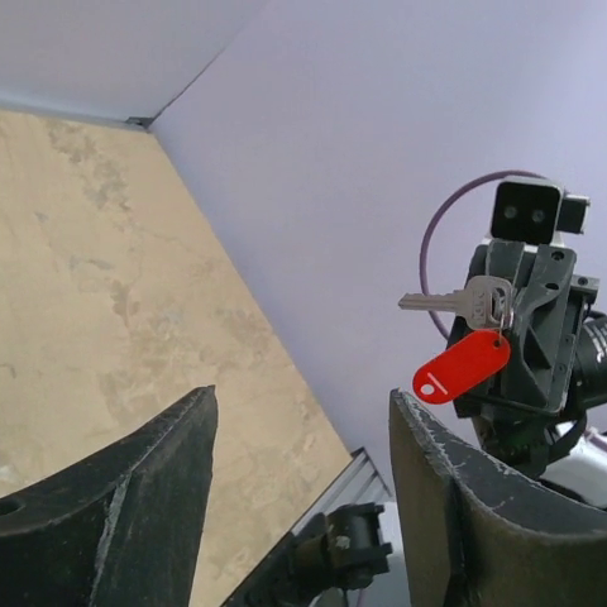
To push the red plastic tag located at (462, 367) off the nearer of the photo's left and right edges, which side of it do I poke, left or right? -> left
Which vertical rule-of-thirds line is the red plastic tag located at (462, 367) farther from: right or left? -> left
